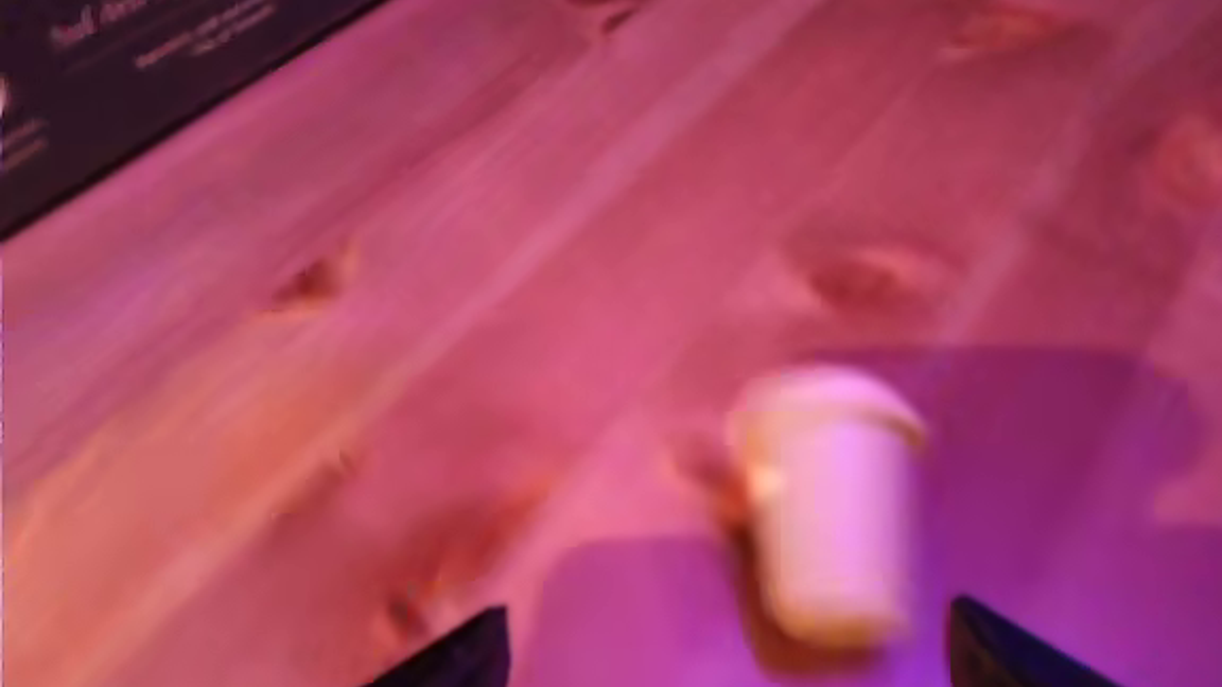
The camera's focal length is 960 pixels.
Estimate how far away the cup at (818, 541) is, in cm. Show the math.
Real size ≈ 5.2 cm
Opposite edges: (810, 643), (832, 368)
Size in the image = √((832 - 810)² + (643 - 368)²) = 276 px
Depth = focal length · real size / size in the image = 960 · 5.2 / 276 = 18.1 cm
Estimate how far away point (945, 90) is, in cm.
29.3
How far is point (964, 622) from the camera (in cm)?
12.3
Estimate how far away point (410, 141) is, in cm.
27.6
